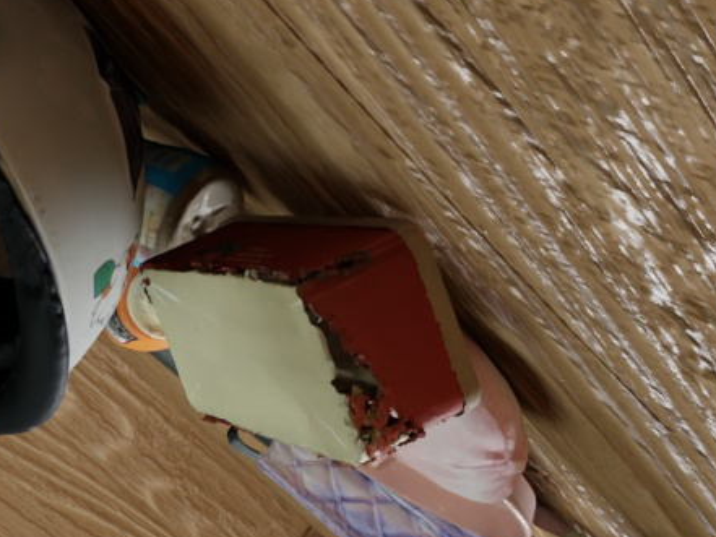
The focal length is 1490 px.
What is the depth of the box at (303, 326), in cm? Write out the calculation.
Endpoints: (141, 328), (460, 328)
Actual size ≈ 13.7 cm
Size in pixels = 460 - 141 = 319 px
Distance = focal length × actual size / size in pixels = 1490 × 13.7 / 319 = 64.0 cm
